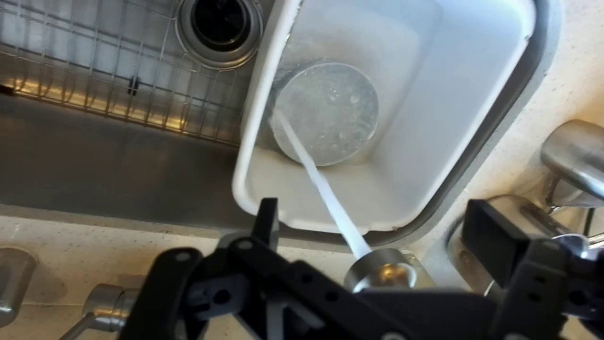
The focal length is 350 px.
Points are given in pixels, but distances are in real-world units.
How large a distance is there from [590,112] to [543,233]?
0.18 metres

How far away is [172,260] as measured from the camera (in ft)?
0.34

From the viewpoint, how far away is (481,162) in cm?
48.4

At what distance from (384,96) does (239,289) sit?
21.24 inches

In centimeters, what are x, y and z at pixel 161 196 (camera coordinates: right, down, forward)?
(-18.1, 3.2, 44.0)

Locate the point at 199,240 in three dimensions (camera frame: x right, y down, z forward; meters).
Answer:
(-0.123, 0.082, 0.412)

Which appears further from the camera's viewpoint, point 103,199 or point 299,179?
point 299,179

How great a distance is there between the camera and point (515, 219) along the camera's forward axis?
48.4cm

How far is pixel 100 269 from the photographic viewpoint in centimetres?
39.3

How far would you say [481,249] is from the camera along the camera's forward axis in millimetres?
143

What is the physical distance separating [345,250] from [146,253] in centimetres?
26.5

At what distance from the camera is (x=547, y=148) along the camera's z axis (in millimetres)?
490

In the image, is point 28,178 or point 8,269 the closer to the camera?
point 8,269

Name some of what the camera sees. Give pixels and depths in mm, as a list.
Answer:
- spout [379,272]: 245 mm

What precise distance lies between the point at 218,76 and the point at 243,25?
8.7 cm

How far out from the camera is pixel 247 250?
0.11m

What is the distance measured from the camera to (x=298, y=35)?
0.52m

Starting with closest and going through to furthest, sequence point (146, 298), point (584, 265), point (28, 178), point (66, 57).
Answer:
point (146, 298), point (584, 265), point (28, 178), point (66, 57)
